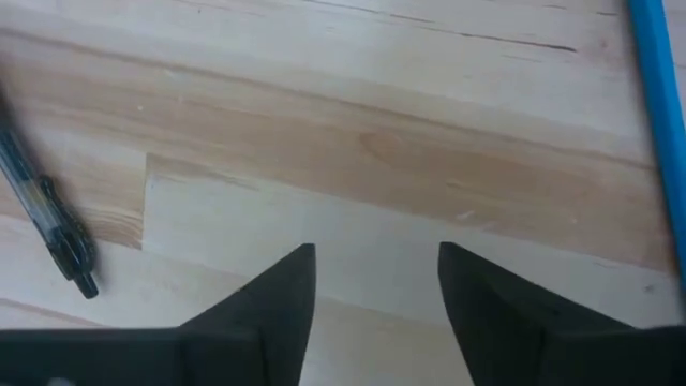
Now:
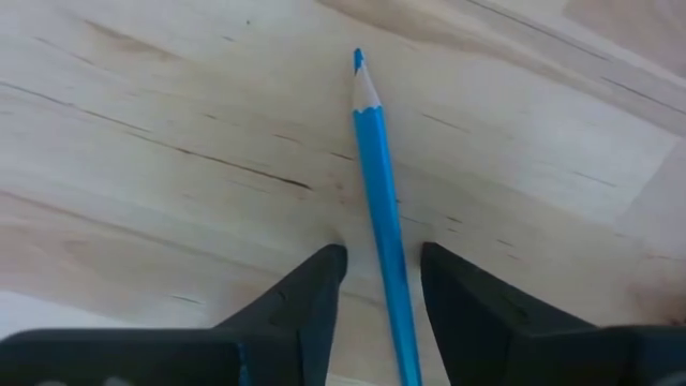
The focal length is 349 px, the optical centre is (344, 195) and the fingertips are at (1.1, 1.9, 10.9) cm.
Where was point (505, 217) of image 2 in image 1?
out of view
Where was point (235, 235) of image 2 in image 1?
[510, 107]
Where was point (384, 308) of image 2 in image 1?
[655, 173]
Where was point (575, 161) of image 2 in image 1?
out of view
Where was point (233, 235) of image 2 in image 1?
[508, 107]
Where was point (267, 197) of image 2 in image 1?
[539, 67]
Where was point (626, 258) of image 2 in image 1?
out of view
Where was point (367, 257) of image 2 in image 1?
[632, 114]
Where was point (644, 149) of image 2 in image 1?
out of view
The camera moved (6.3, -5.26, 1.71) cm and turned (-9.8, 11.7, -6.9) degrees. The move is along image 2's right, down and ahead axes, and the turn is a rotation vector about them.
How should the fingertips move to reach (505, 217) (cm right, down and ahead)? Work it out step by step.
In image 1: out of view, so can't triangulate
Depth by eye ≈ 9.7 cm
Right of the camera = (x − centre x) × depth ÷ focal length = (505 − 344) × 9.7 ÷ 349 = 4.5 cm
Down from the camera = (y − centre y) × depth ÷ focal length = (217 − 195) × 9.7 ÷ 349 = 0.6 cm
From the fingertips = (right, down, depth) − fingertips = (4.5, 0.6, 9.7) − (1.1, 1.9, 10.9) = (3.4, -1.3, -1.2) cm
Would closing now pinch that exact spot? maybe
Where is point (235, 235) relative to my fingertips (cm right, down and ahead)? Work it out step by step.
In image 1: (510, 107)
Lens distortion: small
Corrected for the turn = (510, 107) rotated by (9.8, -11.7, 6.9) degrees = (448, 66)
Disparity in x = 448 − 235 = 213 px
Pixels from centre = 448 − 344 = 104 px
Depth = (focal length × move right − pixels from centre × move ahead) ÷ disparity = (349 × 6.3 − 104 × 1.71) ÷ 213 = (2198.7 − 177.84) ÷ 213 = 2020.86 ÷ 213 = 9.5 cm
Right of the camera = (x − centre x) × depth ÷ focal length = (235 − 344) × 9.5 ÷ 349 = -3.0 cm
Down from the camera = (y − centre y) × depth ÷ focal length = (235 − 195) × 9.5 ÷ 349 = 1.1 cm
From the fingertips = (right, down, depth) − fingertips = (-3.0, 1.1, 9.5) − (1.1, 1.9, 10.9) = (-4.1, -0.8, -1.4) cm
Would closing now pinch that exact spot? maybe
